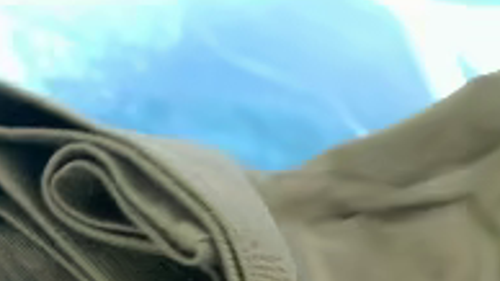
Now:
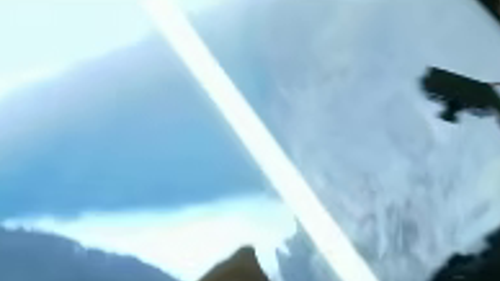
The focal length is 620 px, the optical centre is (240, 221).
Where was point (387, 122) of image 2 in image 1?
out of view
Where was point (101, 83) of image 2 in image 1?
out of view
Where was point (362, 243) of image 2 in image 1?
out of view
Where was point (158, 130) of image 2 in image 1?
out of view
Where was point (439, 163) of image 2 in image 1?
out of view
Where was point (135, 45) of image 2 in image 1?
out of view
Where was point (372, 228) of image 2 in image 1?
out of view
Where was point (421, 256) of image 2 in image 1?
out of view
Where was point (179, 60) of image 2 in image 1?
out of view
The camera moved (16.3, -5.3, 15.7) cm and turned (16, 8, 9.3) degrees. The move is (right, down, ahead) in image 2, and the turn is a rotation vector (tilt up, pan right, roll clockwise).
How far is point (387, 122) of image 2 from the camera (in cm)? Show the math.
Same point in image 1: out of view, so can't triangulate
Depth by eye ≈ 58.4 cm
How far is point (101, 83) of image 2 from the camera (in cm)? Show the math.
Same point in image 1: out of view, so can't triangulate
Depth by eye ≈ 50.8 cm
